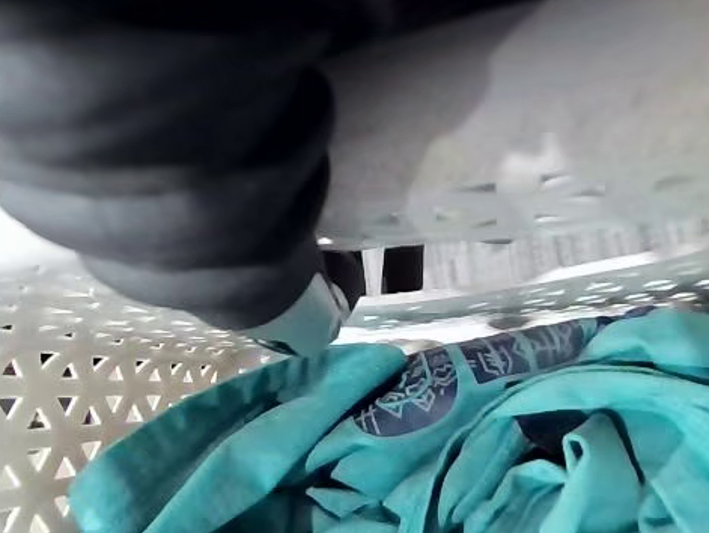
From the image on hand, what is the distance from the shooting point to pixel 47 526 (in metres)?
0.16

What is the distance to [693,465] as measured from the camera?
117 millimetres

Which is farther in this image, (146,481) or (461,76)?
(146,481)

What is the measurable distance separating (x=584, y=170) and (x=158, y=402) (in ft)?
0.69

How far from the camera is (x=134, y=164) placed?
4.8 centimetres

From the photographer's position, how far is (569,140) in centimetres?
6.2

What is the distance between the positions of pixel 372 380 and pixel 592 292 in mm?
86

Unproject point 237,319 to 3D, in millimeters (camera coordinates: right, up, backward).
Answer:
(-20, -9, -81)

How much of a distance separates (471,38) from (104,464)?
16.7 centimetres

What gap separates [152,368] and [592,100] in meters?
0.21

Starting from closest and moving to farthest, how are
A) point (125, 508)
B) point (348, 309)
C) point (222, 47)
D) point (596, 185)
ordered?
point (222, 47) → point (596, 185) → point (348, 309) → point (125, 508)

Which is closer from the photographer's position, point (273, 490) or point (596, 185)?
point (596, 185)

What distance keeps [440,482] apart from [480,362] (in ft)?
0.15

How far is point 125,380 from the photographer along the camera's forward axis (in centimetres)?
20.4

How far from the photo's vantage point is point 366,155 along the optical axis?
0.07 meters

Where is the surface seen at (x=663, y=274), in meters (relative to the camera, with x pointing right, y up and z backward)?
(0.094, -0.003, -0.133)

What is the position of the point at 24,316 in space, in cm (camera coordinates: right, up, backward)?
(-10.6, -1.6, -15.2)

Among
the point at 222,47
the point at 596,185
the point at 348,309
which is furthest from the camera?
the point at 348,309

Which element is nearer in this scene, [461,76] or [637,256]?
[461,76]

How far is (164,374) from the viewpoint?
22.2 centimetres

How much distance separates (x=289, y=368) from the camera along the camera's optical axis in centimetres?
18.9

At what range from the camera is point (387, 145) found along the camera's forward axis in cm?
6.8

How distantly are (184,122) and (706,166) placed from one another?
0.07 meters
